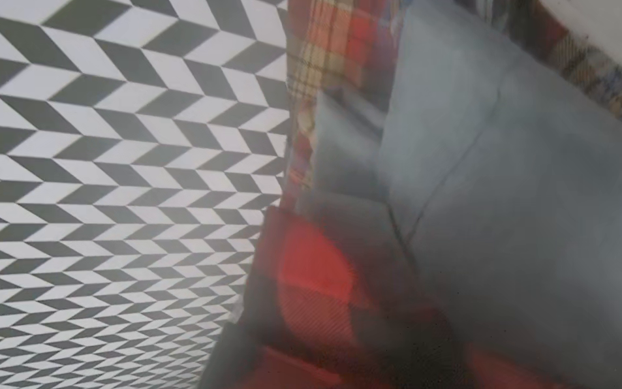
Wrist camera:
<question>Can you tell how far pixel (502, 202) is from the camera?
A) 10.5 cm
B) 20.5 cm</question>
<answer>A</answer>
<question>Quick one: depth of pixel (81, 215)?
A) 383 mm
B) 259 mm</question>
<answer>A</answer>
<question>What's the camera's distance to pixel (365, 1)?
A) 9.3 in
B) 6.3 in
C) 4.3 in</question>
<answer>B</answer>
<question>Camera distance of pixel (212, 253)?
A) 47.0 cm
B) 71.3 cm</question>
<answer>A</answer>
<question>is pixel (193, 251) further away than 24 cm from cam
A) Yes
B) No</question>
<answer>A</answer>
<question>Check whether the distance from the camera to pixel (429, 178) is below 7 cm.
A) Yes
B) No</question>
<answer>B</answer>
